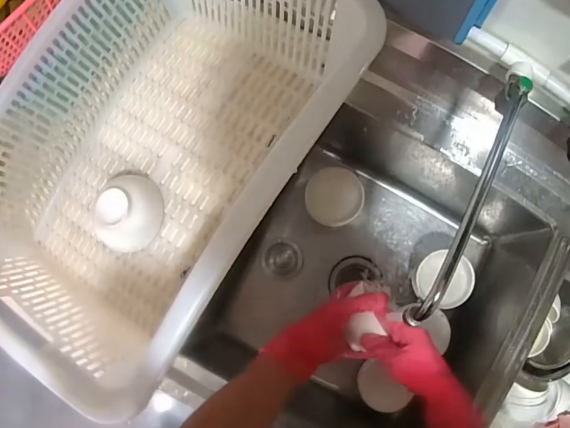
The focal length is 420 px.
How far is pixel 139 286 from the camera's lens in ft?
1.911

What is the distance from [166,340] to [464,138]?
50.9 cm

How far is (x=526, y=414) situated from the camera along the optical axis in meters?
0.682

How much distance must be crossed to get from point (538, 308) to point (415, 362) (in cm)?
24.7

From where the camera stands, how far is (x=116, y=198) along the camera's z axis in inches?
21.13

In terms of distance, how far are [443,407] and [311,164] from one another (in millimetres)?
564

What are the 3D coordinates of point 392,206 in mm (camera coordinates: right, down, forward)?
(220, -19, 852)

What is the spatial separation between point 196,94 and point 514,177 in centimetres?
50.4

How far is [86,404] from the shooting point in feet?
1.236

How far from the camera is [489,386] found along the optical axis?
1.785 ft

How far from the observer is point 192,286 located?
390 millimetres

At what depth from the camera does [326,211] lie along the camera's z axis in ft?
2.630

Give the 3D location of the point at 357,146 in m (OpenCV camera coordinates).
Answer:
(0.145, -0.140, 0.855)

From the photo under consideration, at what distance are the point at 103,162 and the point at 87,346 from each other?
11.01 inches

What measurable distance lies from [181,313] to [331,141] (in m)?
0.595

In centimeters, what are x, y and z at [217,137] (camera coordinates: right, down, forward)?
(-9.9, -11.2, 60.5)

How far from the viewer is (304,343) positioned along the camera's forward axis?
489mm

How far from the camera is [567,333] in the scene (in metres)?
0.721
